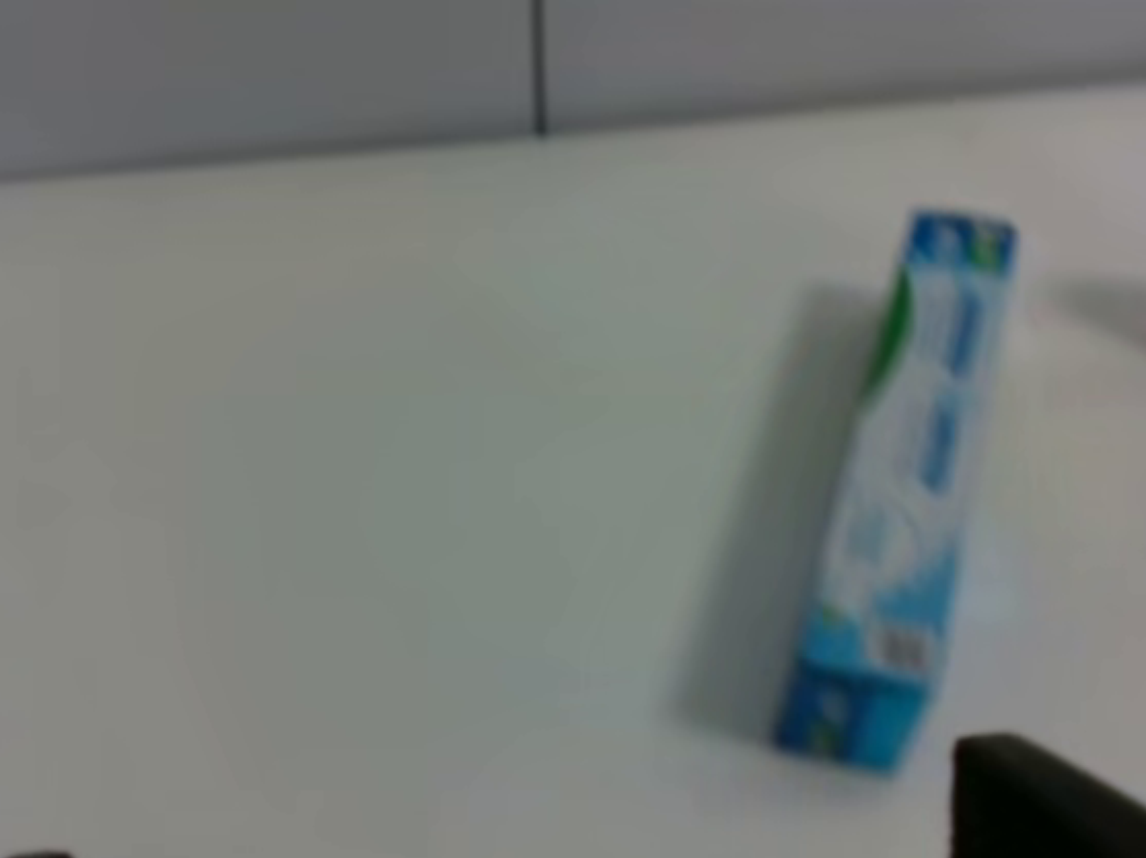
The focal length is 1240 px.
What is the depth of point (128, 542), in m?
0.469
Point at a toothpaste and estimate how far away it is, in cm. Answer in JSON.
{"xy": [898, 488], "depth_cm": 40.3}
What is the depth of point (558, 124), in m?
0.654
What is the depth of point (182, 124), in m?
0.619
